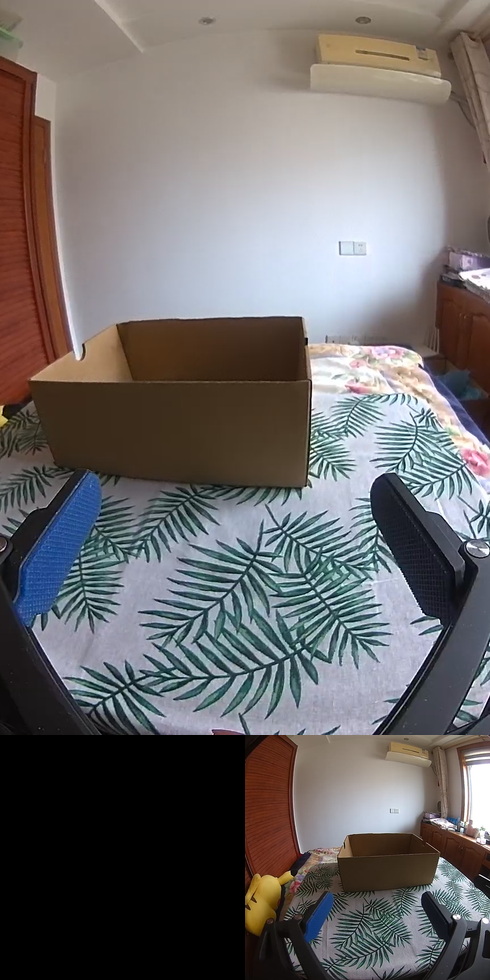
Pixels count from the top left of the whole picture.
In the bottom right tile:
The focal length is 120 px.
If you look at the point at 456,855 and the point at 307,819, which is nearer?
the point at 456,855

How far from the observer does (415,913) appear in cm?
25.8

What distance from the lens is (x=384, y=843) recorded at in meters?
0.526

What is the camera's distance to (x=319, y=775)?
5.223 ft

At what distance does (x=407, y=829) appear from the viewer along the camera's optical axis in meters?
2.206

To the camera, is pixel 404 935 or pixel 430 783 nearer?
pixel 404 935

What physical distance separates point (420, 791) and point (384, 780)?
0.748 meters

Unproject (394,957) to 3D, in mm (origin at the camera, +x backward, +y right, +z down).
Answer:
(-158, 48, 196)

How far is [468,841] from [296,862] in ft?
6.371

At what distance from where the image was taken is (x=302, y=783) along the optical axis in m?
1.601

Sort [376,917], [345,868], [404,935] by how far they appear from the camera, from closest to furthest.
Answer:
1. [404,935]
2. [376,917]
3. [345,868]

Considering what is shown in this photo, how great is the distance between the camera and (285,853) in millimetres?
898

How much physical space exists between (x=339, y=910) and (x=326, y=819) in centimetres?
201.6

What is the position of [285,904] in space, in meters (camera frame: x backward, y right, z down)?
(-0.511, -0.493, 0.271)

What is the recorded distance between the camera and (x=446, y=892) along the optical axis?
31.1 centimetres

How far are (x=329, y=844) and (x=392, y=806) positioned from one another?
141.5 cm

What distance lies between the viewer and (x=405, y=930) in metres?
0.216
